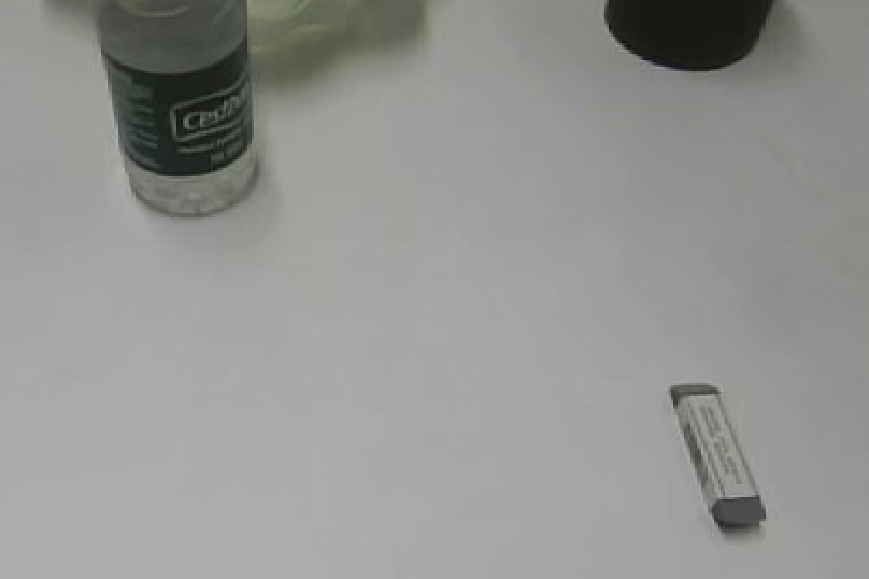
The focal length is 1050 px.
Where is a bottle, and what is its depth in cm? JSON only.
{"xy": [179, 87], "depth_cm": 40.7}
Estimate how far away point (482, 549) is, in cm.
37.9
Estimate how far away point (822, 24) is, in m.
0.543
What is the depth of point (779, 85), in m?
0.517
